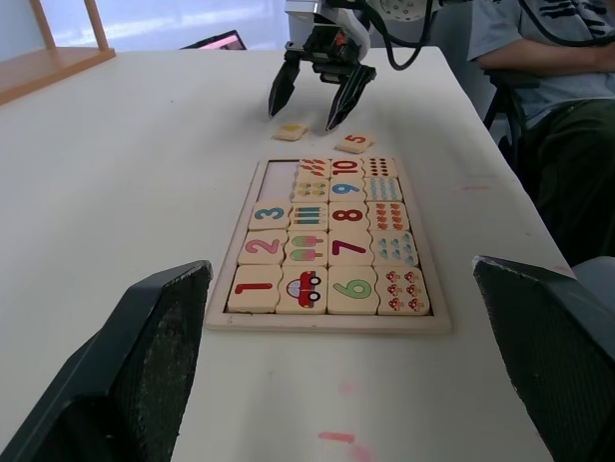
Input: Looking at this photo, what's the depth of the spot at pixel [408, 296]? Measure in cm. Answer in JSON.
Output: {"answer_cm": 21.6}
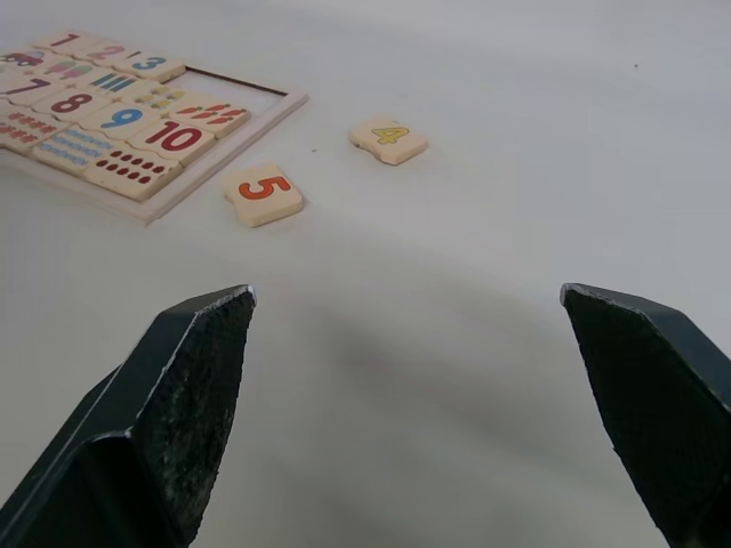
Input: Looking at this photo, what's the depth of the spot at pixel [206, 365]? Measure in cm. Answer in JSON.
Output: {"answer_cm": 7.4}
